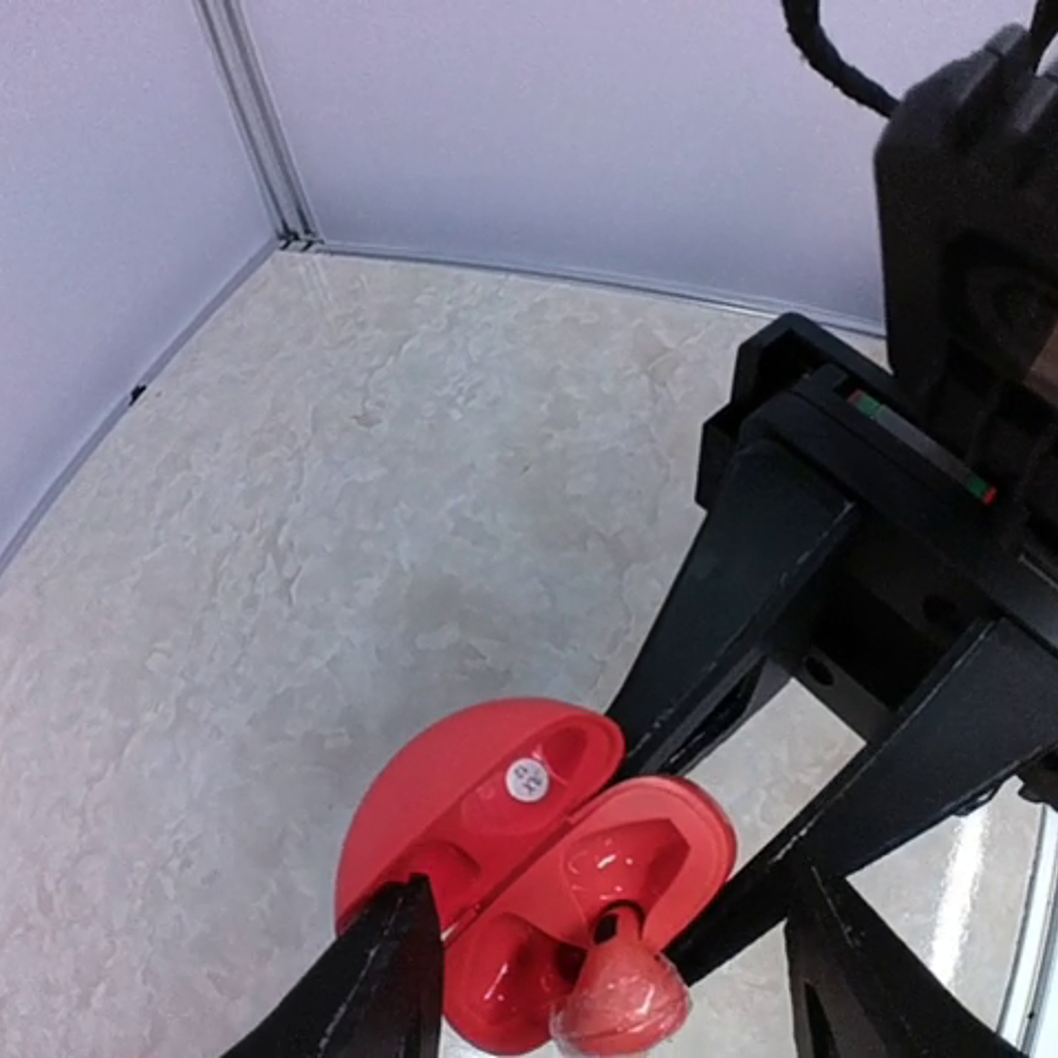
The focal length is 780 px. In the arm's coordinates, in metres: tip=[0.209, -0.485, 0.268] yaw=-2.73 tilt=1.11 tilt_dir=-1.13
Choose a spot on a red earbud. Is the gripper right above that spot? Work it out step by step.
Red earbud: pixel (622, 997)
Where the gripper would land: (611, 915)
Error right in the image ≈ 0.001 m
Error up in the image ≈ -0.012 m
Image right, in the arm's axes = (cos(yaw), sin(yaw)) = (cos(-2.73), sin(-2.73)) = (-0.916, -0.400)
Image up, in the arm's axes = (-sin(yaw), cos(yaw)) = (0.400, -0.916)
Move = error right × image right + error up × image up = 0.001 × (-0.916, -0.400) + (-0.012) × (0.400, -0.916) = (-0.006, 0.011) m
New position = tip + move = (0.209, -0.485) + (-0.006, 0.011) = (0.203, -0.474) m
Distance to move = √((-0.006)² + 0.011²) = 0.013 m
Lined up (within 0.02 m)? 0.013 < 0.02, so yes
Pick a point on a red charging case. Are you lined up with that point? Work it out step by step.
Red charging case: pixel (470, 805)
Where the gripper would land: (611, 915)
Error right in the image ≈ -0.015 m
Error up in the image ≈ 0.012 m
Image right, in the arm's axes = (cos(yaw), sin(yaw)) = (cos(-2.73), sin(-2.73)) = (-0.916, -0.400)
Image up, in the arm's axes = (-sin(yaw), cos(yaw)) = (0.400, -0.916)
Move = error right × image right + error up × image up = -0.015 × (-0.916, -0.400) + 0.012 × (0.400, -0.916) = (0.019, -0.005) m
New position = tip + move = (0.209, -0.485) + (0.019, -0.005) = (0.228, -0.490) m
Distance to move = √(0.019² + (-0.005)²) = 0.01965 m
Lined up (within 0.02 m)? 0.01965 < 0.02, so yes
